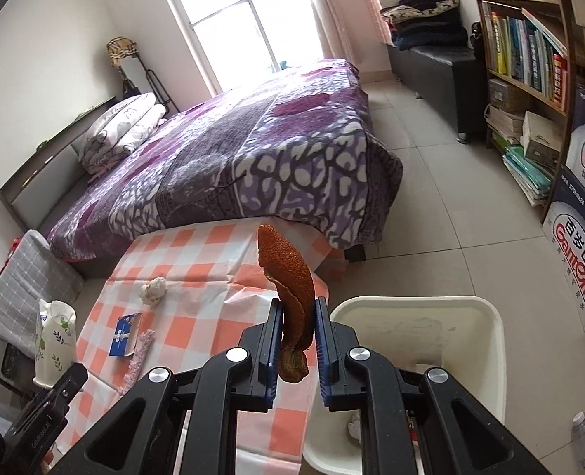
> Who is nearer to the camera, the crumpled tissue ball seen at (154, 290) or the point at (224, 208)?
The crumpled tissue ball seen at (154, 290).
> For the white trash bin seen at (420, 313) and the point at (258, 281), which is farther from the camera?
The point at (258, 281).
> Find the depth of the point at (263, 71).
About 2.185 m.
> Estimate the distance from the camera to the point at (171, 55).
About 1.942 m.
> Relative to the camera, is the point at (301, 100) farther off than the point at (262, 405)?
Yep.
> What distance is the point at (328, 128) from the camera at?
About 0.498 m.
